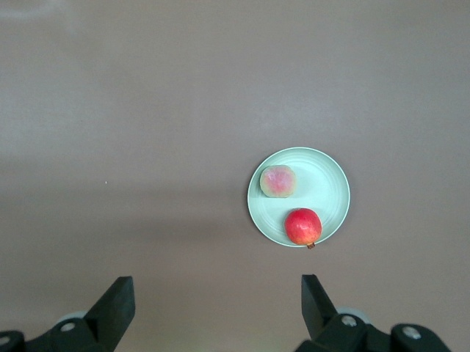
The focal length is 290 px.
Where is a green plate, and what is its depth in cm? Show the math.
Pixel: (322, 192)
Endpoints: (247, 197), (349, 197)
Span in the image = 349 - 247 = 102 px
Physical span ≈ 22.5 cm
Depth = focal length × physical span / span in the image = 290 × 22.5 / 102 = 64.0 cm
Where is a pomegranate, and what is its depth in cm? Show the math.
Pixel: (302, 224)
Endpoints: (285, 220), (320, 232)
Span in the image = √((320 - 285)² + (232 - 220)²) = 37 px
Physical span ≈ 7.7 cm
Depth = focal length × physical span / span in the image = 290 × 7.7 / 37 = 60.4 cm
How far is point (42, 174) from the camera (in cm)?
67.7
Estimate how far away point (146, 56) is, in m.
0.634
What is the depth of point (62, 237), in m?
0.692
